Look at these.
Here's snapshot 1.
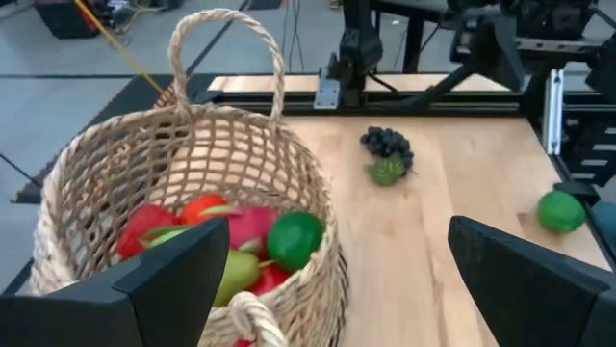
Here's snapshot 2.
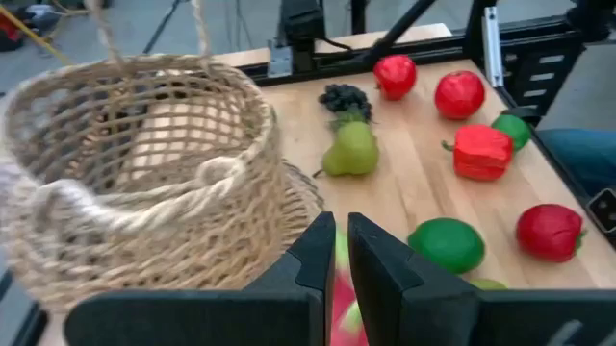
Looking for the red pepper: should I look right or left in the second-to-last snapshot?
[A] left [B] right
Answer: A
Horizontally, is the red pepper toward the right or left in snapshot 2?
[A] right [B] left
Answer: A
